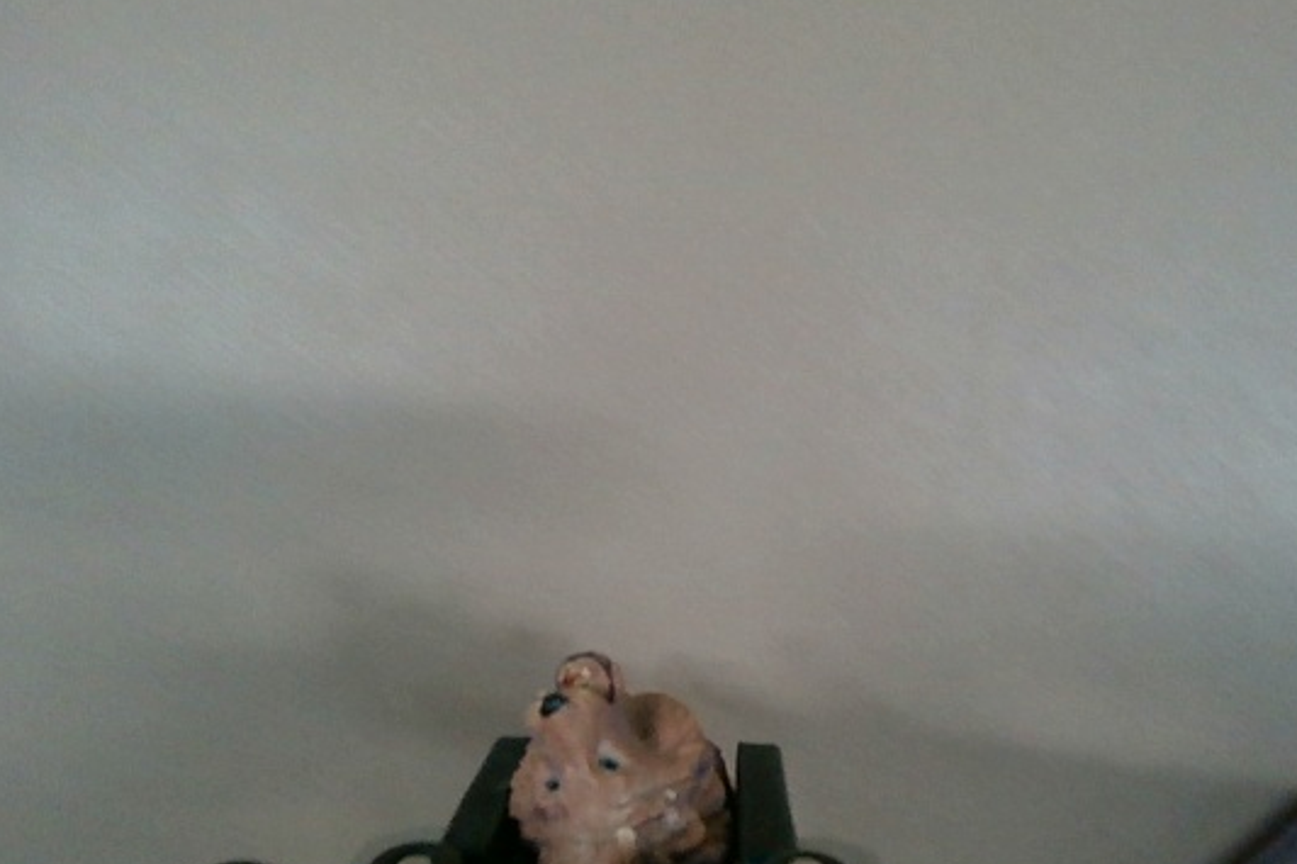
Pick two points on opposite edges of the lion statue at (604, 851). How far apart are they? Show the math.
Real size ≈ 2.7 cm
Edges: (534, 851), (731, 851)
Size in pixels = 731 − 534 = 197 px
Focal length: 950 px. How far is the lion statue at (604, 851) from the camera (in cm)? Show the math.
Depth = focal length × real size ÷ size in pixels = 950 × 2.7 ÷ 197 = 13.0 cm
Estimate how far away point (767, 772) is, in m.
0.148
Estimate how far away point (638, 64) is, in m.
0.214
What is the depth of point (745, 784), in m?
0.144
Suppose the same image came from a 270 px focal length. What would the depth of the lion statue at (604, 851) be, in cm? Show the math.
Depth = focal length × real size ÷ size in pixels = 270 × 2.7 ÷ 197 = 3.7 cm
